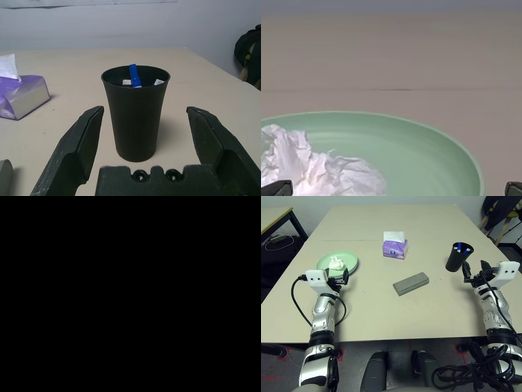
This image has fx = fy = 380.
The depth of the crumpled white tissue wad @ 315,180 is 19 centimetres.
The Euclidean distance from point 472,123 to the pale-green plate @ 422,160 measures 12 centimetres.
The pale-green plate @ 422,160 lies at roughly 24 centimetres from the camera.
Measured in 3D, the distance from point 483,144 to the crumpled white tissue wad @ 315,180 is 17 centimetres.
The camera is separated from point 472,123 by 35 centimetres.
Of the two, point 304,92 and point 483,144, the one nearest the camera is point 483,144.
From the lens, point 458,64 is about 55 centimetres away.
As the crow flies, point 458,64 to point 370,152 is 32 centimetres.
